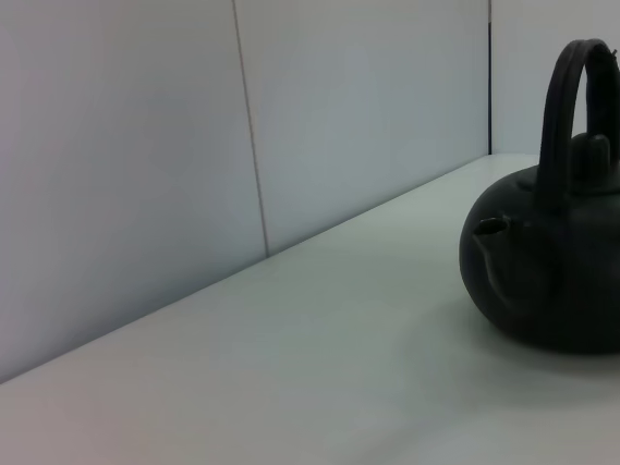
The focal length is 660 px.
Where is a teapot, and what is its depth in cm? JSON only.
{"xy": [583, 272], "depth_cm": 31.7}
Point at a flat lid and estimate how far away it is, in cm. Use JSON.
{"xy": [609, 174], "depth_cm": 34.1}
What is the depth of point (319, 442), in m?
0.301
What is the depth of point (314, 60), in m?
0.570
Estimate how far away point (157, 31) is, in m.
0.445
